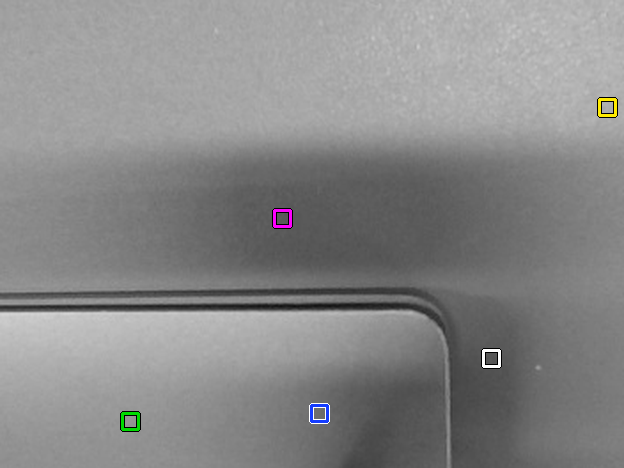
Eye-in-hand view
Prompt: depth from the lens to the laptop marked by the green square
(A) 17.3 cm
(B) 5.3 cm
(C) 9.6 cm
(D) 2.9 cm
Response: (A)

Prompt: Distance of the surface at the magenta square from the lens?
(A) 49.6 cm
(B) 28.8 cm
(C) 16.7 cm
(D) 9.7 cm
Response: (C)

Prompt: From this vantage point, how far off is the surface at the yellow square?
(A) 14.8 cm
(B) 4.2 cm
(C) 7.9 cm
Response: (A)

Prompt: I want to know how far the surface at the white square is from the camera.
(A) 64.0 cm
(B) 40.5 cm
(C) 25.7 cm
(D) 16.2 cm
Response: (D)

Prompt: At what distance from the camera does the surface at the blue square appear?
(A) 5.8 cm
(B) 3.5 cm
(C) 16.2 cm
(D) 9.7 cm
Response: (C)

